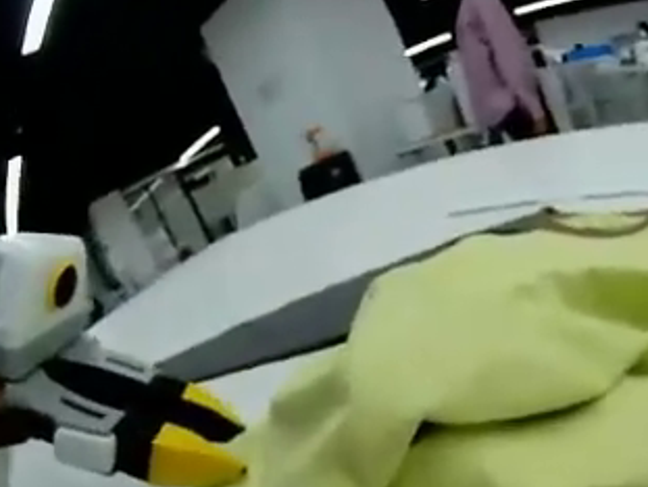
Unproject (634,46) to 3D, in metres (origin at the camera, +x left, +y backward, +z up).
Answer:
(-3.419, -4.025, 2.730)

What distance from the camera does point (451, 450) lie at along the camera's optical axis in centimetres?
11.7

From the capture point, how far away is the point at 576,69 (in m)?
1.896

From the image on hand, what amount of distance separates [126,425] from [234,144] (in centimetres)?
359.1

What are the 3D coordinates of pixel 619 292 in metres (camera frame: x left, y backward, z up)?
(-0.124, -0.158, -0.013)

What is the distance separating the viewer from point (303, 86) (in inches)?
115.16

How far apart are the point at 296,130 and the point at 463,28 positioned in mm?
1623

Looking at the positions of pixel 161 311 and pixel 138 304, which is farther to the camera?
pixel 138 304

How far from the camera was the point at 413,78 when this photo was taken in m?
3.317

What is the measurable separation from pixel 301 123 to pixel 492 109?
64.88 inches

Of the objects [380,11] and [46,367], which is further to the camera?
[380,11]

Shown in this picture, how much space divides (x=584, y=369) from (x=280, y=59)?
10.473 feet

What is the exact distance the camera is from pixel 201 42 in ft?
11.125

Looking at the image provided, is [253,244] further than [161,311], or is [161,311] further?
[253,244]

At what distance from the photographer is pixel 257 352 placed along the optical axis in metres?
0.354

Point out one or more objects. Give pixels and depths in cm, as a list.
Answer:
- garment (567, 365): 12.6 cm

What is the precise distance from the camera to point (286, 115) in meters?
3.104

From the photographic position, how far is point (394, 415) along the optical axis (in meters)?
0.118
